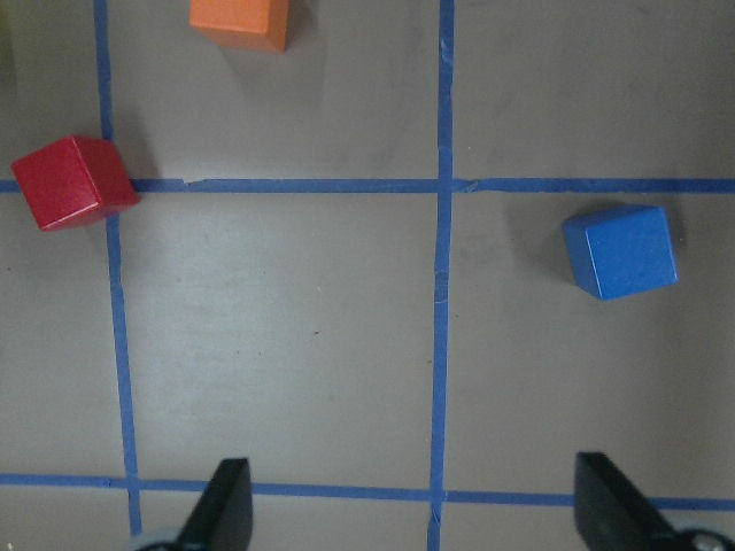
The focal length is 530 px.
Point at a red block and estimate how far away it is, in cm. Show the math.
Pixel: (75, 183)
Endpoints: (28, 202), (121, 161)
Apparent size = sqrt((121 - 28)^2 + (202 - 161)^2) = 102 px
True size ≈ 6.7 cm
Distance from the camera = focal length * true size / apparent size = 530 * 6.7 / 102 = 34.8 cm
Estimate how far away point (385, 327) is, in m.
0.401
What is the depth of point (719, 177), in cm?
36.7
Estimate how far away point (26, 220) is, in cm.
40.5
